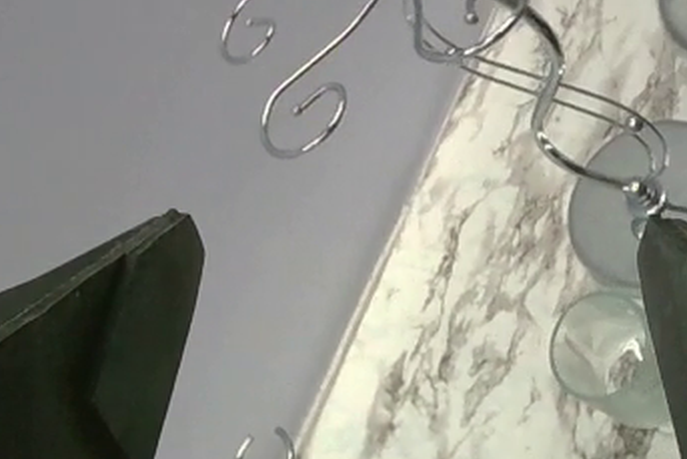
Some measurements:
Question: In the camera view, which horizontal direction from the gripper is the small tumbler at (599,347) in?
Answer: right

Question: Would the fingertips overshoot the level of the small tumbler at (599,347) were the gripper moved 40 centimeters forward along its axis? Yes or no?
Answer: yes

